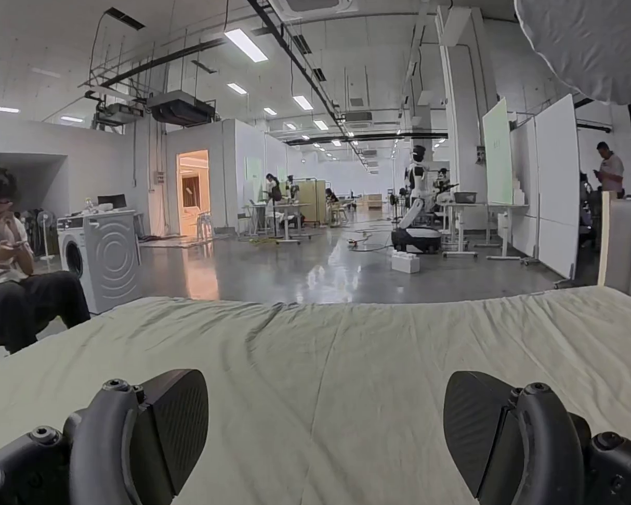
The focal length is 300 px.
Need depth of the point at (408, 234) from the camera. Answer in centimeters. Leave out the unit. 396.3
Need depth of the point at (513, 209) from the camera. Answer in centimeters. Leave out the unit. 361.3
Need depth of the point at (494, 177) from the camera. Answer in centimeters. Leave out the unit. 371.2
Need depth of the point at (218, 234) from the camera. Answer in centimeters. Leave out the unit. 691.1
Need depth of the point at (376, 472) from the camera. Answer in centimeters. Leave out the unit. 33.2
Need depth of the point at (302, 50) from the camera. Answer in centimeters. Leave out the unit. 618.5
